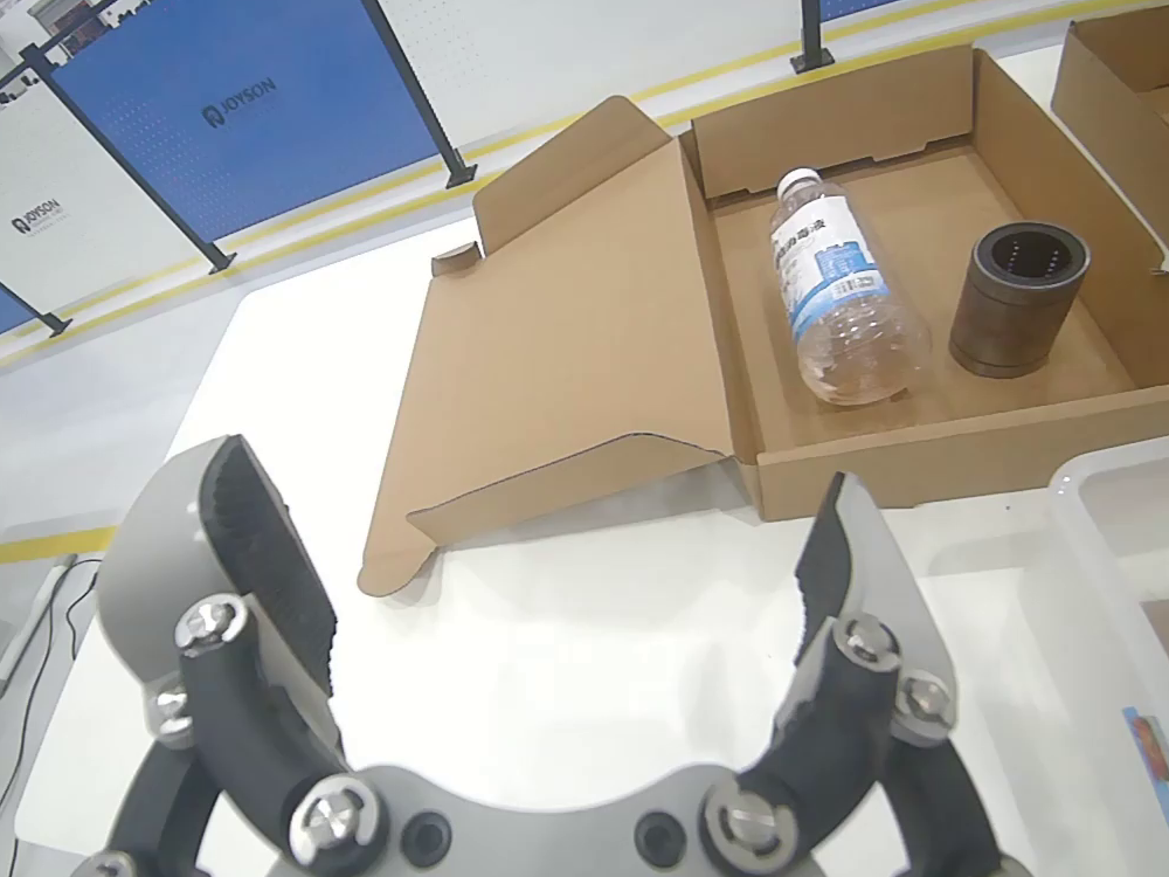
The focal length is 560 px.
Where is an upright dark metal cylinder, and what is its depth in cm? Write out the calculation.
Pixel: (1017, 297)
Opposite edges: (999, 378), (1040, 222)
Apparent span = sqrt((1040 - 999)^2 + (378 - 222)^2) = 161 px
Physical span ≈ 8.3 cm
Distance from the camera = focal length * physical span / apparent span = 560 * 8.3 / 161 = 28.9 cm
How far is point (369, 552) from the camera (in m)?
0.398
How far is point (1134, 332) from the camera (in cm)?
27.3
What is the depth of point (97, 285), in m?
3.382
